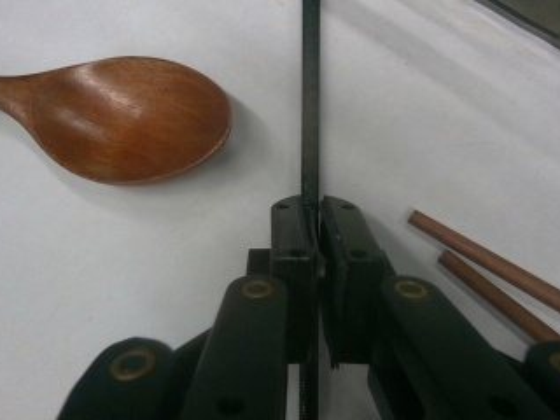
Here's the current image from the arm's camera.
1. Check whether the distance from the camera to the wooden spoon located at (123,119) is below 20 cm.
Yes
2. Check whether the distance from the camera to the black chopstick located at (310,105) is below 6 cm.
No
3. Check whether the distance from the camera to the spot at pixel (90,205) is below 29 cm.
Yes
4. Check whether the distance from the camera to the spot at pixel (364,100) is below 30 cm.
Yes
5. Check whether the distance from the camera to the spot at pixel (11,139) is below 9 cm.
No
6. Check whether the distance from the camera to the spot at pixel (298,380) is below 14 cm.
Yes
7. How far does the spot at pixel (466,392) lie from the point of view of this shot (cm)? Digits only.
4.8
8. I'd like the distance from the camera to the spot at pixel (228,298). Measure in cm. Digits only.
6.7
